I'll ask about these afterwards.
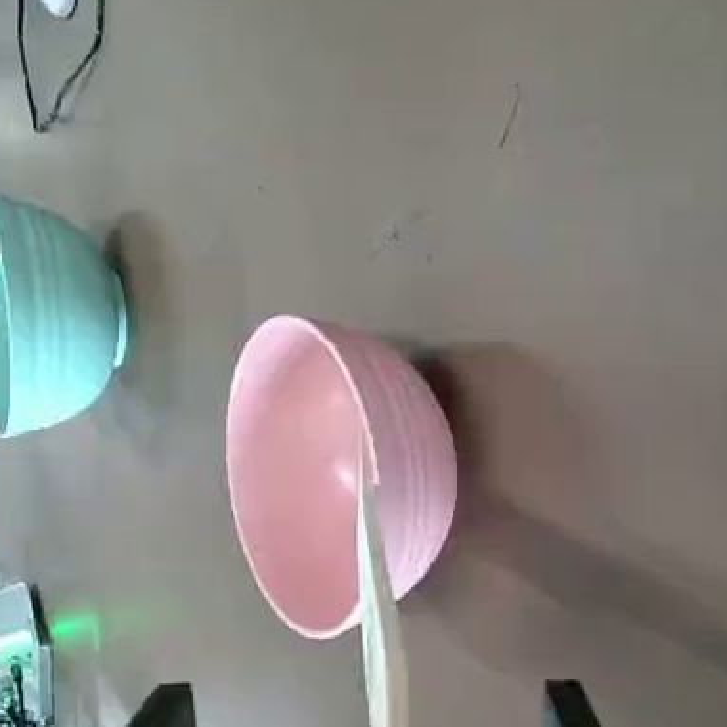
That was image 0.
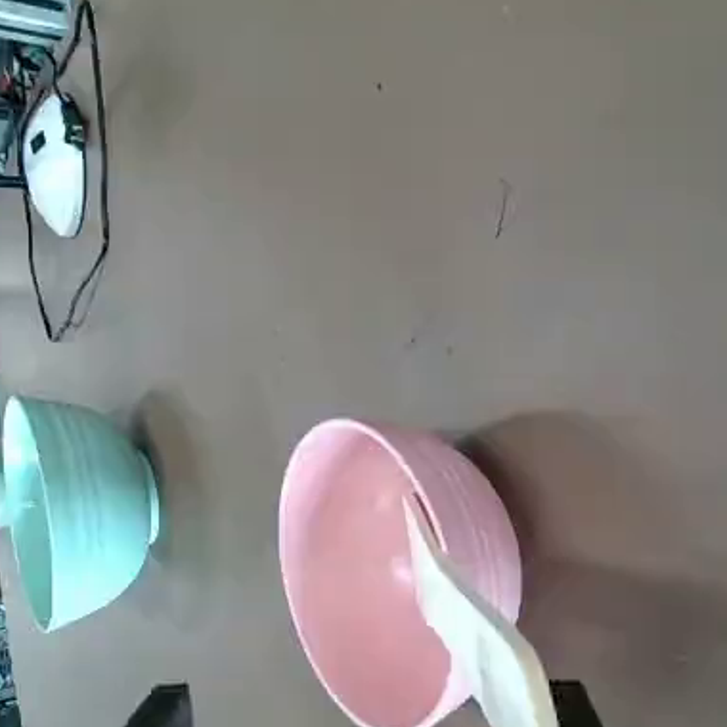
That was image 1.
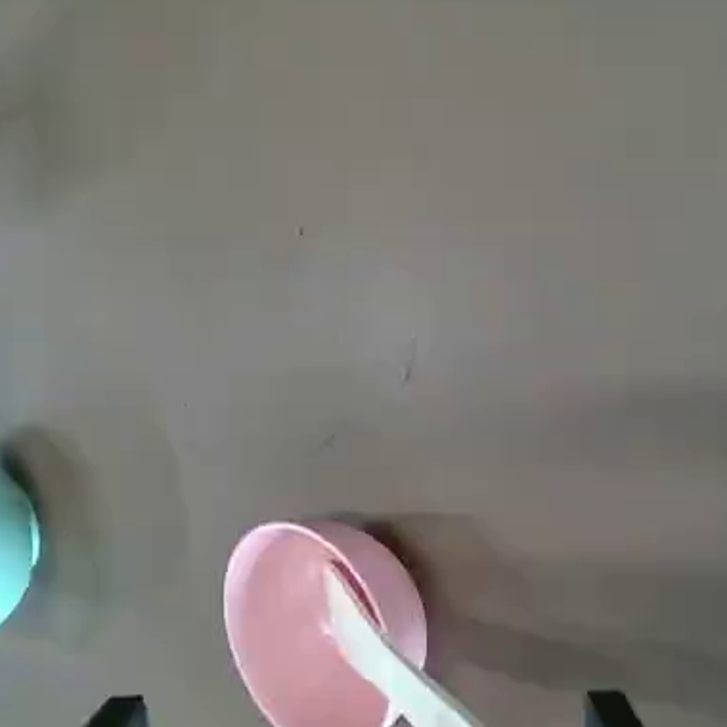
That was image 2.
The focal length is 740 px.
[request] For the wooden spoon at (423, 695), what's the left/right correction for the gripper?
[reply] 1.2 centimetres right, roughly.
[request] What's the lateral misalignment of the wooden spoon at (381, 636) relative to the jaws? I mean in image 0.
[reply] Probably 0.2 centimetres right.
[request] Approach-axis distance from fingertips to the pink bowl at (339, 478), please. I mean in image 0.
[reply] That'd be 17.4 centimetres.
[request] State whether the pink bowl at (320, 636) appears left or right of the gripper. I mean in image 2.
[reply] For the pink bowl at (320, 636), it's left.
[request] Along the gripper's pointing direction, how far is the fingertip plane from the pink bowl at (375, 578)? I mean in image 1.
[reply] About 16.9 centimetres, forward only.
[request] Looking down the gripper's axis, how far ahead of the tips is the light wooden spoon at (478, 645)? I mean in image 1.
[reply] Close to 0.9 centimetres.
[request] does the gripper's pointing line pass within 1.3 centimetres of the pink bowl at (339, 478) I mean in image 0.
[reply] nope
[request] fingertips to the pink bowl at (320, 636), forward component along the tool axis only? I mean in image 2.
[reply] 24.9 centimetres.
